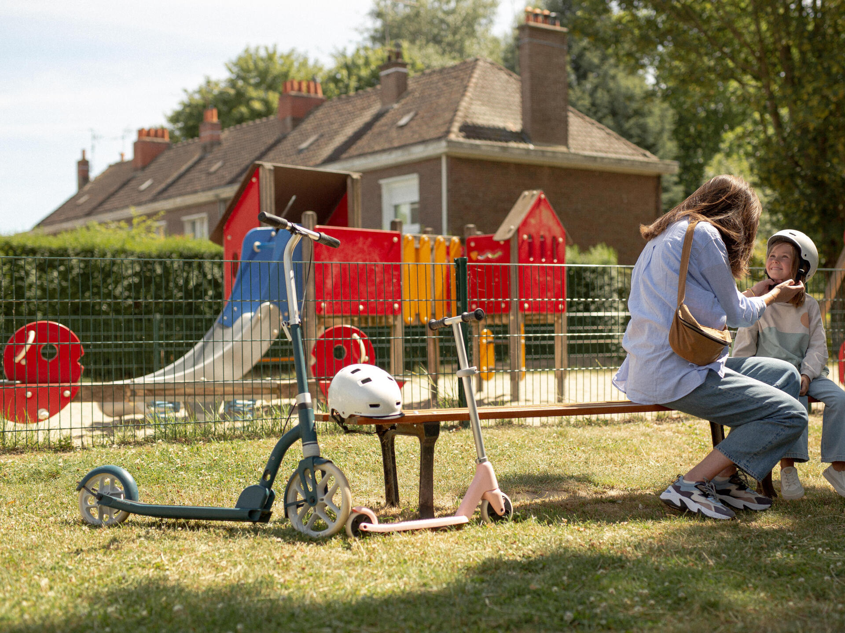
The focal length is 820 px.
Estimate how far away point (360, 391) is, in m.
4.25
